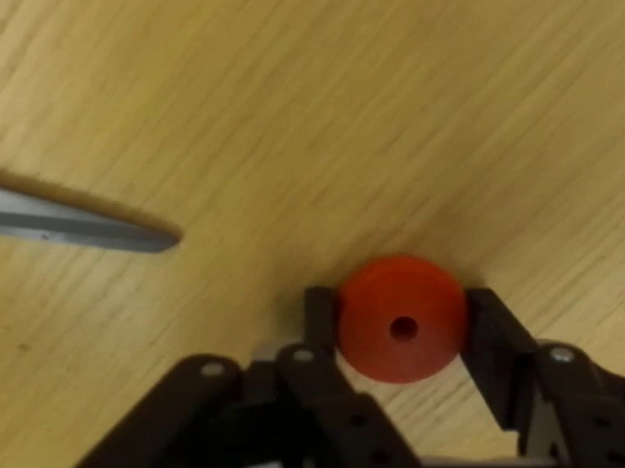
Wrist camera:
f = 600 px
Pick the nearer of the spot at [177, 2] and the spot at [9, 363]. Reply in plain English. -> That's the spot at [177, 2].
distance from camera to the red tile located at [403, 355], in cm? Reply in plain English. -> 16.4 cm from the camera.
How much farther away does the spot at [24, 359] sit than the spot at [215, 91], in cm? Reply in plain English. -> Close to 2.3 cm.
What depth does the camera see the spot at [289, 220] at, in cm? Reply in plain English. -> It's roughly 16.0 cm from the lens.
Calculate the distance from the spot at [24, 359] to the red tile located at [403, 355]. In cm, please. Reply in plain English. -> Roughly 10.8 cm.
Distance of the spot at [289, 220] relative to the spot at [9, 363], in cm? Reply in plain English. -> My estimate is 9.1 cm.
Please report the distance between the lens and the spot at [435, 356]. In cm, please. Reply in plain English. -> Roughly 16.5 cm.
how far away is the spot at [581, 227] from the camera in this shot
In cm, please. Reply in plain English. -> Somewhere near 16.7 cm.
